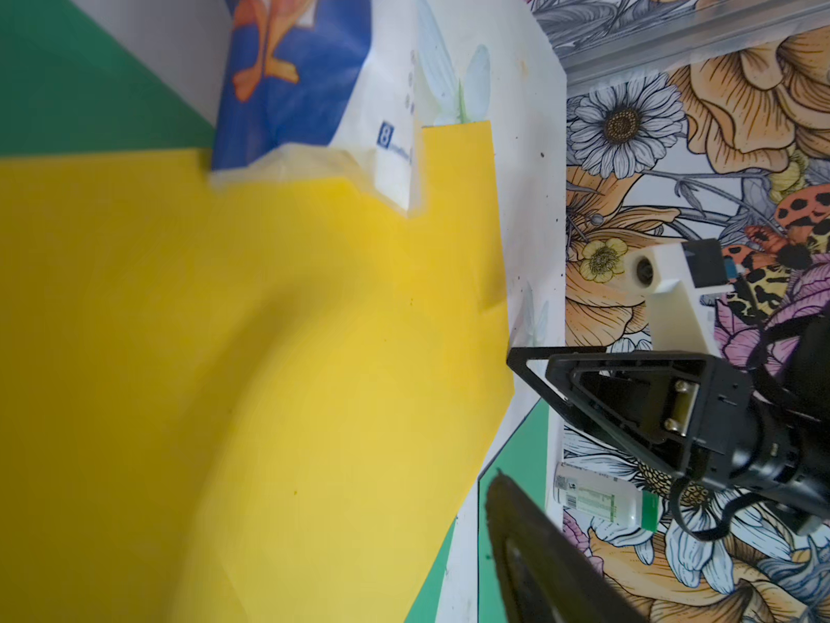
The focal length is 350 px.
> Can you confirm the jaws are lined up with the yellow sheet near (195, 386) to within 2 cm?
no
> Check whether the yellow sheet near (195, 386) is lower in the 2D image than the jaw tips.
no
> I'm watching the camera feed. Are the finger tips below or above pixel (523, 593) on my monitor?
above
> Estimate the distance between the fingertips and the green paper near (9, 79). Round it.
11 cm
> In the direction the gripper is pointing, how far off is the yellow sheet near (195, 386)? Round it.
1 cm
